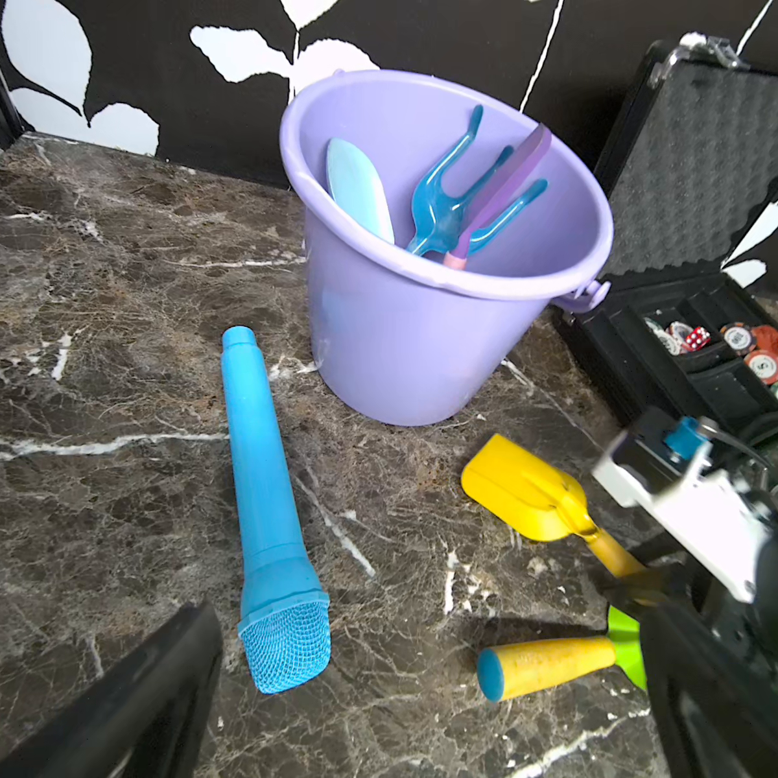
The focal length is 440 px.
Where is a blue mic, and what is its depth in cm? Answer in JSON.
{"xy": [268, 484], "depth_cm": 27.2}
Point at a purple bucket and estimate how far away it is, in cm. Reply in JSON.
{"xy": [388, 338], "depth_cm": 26.5}
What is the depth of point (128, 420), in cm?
30.7
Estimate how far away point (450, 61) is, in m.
0.438
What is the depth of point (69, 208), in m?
0.397
